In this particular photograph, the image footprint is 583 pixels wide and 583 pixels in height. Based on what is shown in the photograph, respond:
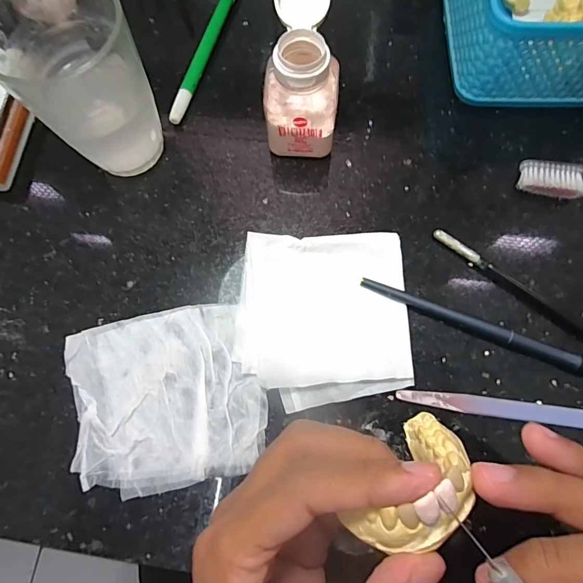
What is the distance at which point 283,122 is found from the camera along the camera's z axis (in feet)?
0.751

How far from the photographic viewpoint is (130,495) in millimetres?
212

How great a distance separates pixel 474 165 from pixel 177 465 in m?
0.248

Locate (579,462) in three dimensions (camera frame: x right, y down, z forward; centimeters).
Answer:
(10.2, 6.0, 14.8)

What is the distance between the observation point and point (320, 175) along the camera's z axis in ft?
0.838

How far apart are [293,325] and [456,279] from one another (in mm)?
99

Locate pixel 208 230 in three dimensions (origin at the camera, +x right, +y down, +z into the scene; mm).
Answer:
(-51, -39, 248)

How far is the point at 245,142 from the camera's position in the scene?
10.34 inches

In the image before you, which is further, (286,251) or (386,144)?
(386,144)

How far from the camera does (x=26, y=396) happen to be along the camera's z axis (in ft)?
0.739

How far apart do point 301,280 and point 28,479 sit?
0.176 meters

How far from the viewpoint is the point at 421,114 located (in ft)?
0.871

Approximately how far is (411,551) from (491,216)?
18.9cm

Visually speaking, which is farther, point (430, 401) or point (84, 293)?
point (84, 293)

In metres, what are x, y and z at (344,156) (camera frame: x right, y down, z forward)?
(0.034, -0.088, 0.258)

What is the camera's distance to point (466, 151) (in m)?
0.257

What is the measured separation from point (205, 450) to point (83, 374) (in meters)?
0.080

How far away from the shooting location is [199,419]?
220mm

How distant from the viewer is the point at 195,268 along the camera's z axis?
242 mm

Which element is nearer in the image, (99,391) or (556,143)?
(99,391)

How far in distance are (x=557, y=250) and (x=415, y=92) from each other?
0.450ft
